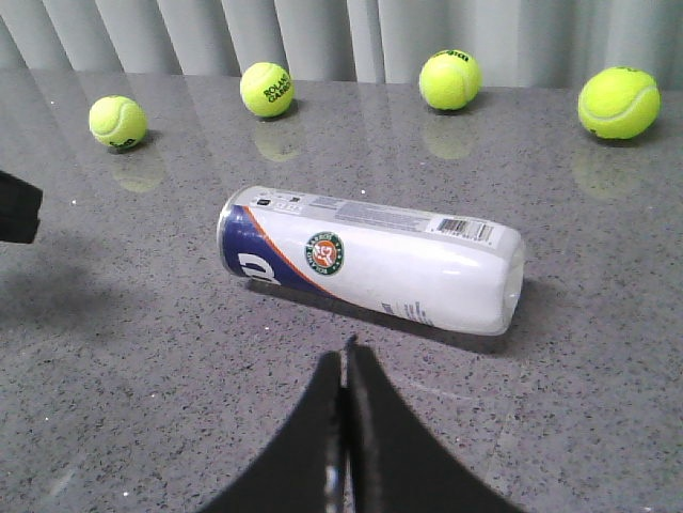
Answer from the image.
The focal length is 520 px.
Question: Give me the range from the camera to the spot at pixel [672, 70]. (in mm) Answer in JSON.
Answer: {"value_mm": 572}

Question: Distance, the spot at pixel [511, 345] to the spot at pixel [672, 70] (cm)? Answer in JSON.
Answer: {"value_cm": 42.7}

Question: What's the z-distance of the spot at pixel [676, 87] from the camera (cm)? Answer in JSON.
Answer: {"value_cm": 58.0}

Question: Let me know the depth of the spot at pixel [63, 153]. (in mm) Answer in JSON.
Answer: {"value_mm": 708}

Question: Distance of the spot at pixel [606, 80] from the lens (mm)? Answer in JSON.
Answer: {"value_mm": 481}

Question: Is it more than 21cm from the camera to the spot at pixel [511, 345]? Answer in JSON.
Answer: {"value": true}

